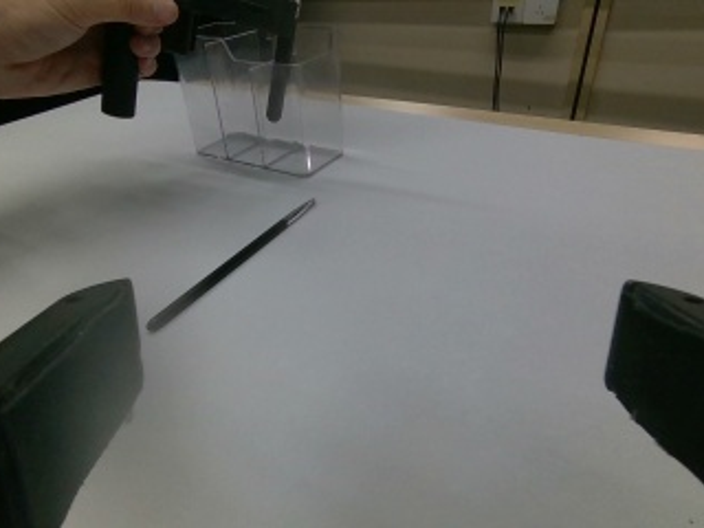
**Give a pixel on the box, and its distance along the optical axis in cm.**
(311,115), 35.2 centimeters

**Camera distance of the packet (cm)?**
I can't tell, because I don't see any packet.

